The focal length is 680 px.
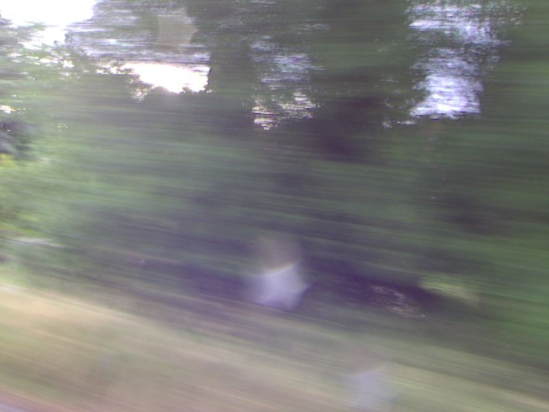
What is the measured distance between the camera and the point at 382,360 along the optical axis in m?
4.30

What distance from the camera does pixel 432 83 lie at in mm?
5748

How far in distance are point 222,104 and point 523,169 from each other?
1830 mm

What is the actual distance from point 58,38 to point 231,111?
2408 mm

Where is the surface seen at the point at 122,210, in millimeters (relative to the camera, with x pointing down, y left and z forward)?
(31, 1103, 4834)

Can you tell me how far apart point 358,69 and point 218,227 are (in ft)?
4.68

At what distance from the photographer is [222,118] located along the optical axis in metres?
5.26

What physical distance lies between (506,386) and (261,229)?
5.85 feet

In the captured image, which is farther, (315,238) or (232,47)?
(315,238)

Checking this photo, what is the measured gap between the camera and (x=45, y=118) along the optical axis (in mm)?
5264

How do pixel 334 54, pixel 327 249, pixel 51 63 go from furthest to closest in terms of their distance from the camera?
pixel 51 63 > pixel 327 249 > pixel 334 54

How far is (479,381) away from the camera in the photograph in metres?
4.38

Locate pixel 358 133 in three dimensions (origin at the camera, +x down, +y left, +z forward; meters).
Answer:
(-0.68, -0.78, 6.94)

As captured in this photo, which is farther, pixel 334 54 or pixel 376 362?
pixel 376 362

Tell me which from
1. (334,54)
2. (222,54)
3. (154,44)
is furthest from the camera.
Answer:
(154,44)

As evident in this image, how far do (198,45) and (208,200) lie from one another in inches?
42.8

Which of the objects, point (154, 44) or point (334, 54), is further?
point (154, 44)

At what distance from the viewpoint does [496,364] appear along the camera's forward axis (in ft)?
14.9

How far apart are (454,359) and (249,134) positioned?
229 cm

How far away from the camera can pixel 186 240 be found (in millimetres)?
5059

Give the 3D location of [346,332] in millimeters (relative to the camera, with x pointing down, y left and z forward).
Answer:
(841, -472, 4883)

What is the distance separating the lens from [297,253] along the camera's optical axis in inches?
192

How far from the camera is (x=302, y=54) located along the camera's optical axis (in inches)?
173
